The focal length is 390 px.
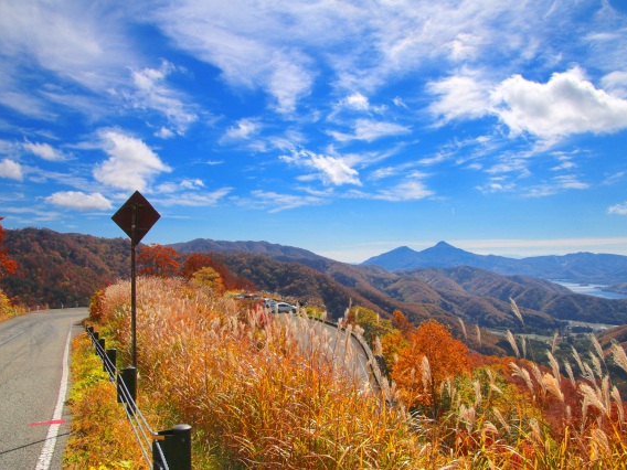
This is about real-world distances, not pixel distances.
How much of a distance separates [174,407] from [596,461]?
5.88m

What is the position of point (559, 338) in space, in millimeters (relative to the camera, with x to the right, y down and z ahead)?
(3085, 1301, 4911)

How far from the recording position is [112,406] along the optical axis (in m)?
7.05

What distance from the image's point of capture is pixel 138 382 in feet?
27.9

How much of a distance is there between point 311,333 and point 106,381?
20.7 feet

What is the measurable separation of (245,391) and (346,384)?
4.29ft

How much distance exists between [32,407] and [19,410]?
23cm

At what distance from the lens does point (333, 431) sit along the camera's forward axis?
13.1ft

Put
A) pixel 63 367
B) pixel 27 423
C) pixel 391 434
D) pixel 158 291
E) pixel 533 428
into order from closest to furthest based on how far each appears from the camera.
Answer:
pixel 533 428 < pixel 391 434 < pixel 27 423 < pixel 63 367 < pixel 158 291

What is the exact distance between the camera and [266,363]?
526cm

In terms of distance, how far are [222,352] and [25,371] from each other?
7258 millimetres

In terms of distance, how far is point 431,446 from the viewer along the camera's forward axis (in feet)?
12.7

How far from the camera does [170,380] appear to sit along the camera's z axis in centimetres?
738

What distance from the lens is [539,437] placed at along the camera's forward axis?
3.14m

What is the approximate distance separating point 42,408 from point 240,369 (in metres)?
4.62

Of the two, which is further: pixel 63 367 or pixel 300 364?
pixel 63 367

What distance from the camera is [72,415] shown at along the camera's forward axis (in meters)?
6.92

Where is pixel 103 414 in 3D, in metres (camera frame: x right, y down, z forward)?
(-3.62, 3.09, 6.79)

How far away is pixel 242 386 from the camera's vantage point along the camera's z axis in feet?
17.2

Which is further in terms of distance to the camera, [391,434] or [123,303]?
[123,303]

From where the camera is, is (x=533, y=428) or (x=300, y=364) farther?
(x=300, y=364)

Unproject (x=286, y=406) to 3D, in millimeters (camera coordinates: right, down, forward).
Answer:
(-315, 1999, 4567)

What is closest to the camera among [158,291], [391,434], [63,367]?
[391,434]
